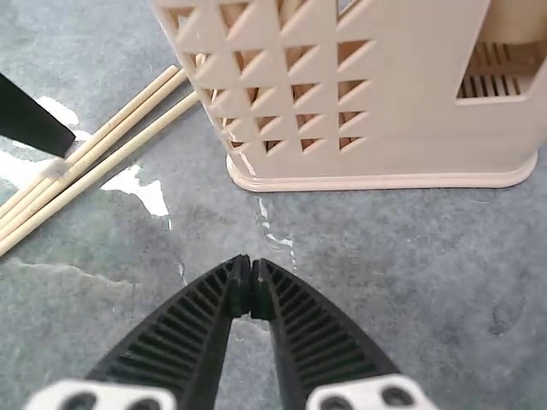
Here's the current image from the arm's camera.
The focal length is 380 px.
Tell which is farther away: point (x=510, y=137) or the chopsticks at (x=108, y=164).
chopsticks at (x=108, y=164)
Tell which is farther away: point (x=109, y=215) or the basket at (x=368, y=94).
point (x=109, y=215)
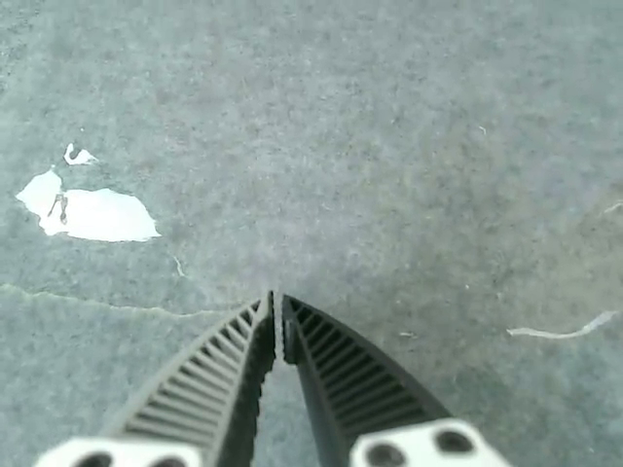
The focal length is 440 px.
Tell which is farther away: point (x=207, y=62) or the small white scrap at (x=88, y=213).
point (x=207, y=62)
